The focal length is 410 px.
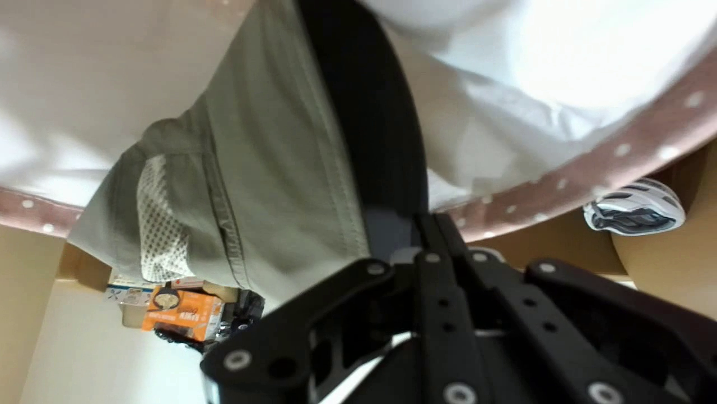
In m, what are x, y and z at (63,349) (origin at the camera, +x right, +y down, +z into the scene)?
(-1.701, 0.836, 2.349)

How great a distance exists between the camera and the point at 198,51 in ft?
0.925

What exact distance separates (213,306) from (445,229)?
2.225m

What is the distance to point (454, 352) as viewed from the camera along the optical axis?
0.262 feet

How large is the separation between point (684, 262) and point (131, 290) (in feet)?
8.104

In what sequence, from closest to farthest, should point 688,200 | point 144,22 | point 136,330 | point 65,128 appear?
point 65,128 < point 144,22 < point 688,200 < point 136,330

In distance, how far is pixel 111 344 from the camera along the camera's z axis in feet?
7.714

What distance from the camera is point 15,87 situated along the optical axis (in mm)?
220

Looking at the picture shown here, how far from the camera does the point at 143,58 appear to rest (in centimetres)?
26.4

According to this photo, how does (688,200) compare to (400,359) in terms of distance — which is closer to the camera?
(400,359)

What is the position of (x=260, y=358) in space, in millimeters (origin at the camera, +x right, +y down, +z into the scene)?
(-21, 32, 86)

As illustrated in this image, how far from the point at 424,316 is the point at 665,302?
0.065 m

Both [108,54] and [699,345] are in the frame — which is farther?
[108,54]

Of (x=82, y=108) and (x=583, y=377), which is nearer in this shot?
(x=583, y=377)

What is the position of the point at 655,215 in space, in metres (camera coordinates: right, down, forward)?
(0.834, 0.035, 1.167)

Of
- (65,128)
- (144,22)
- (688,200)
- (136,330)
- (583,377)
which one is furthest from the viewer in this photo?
(136,330)

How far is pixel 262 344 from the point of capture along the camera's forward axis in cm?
9.0

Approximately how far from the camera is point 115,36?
256mm

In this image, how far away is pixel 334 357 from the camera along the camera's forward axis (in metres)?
0.105

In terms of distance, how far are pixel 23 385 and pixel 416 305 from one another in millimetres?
3098

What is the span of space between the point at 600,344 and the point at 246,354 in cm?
9.0

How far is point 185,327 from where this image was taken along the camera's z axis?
2108 millimetres

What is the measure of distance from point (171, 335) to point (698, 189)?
88.49 inches
